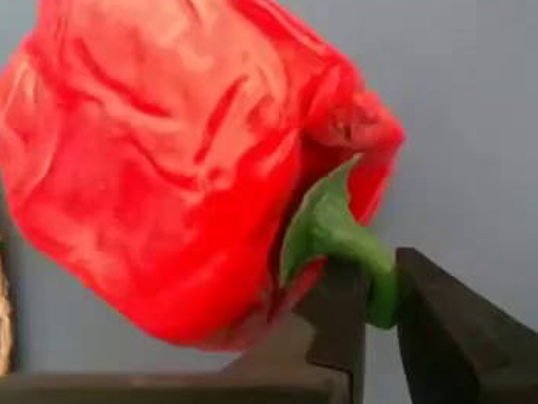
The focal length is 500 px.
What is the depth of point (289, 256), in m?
0.097
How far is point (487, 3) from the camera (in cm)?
16.8
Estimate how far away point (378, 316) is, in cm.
9.6
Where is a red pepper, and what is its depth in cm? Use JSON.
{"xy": [174, 139], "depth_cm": 8.6}
